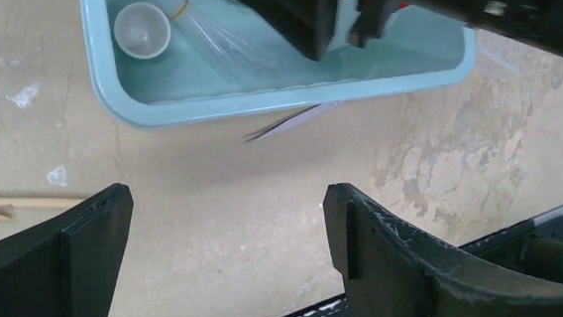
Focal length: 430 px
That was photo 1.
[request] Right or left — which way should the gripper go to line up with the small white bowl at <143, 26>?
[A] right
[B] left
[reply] B
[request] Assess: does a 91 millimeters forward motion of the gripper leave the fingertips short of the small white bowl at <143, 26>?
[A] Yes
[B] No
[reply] A
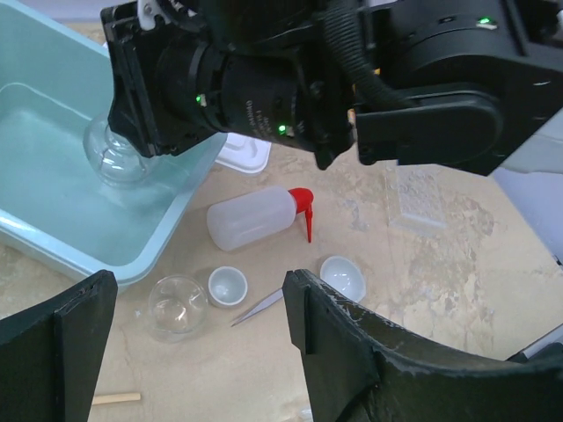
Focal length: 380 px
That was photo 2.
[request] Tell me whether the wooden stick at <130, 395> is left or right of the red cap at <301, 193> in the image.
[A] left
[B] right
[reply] A
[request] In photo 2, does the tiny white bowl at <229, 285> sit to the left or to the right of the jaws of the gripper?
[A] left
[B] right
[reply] B
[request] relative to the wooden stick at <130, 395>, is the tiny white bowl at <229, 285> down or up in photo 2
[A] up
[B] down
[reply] A
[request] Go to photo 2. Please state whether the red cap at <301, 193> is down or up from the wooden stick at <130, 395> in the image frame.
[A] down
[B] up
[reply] B
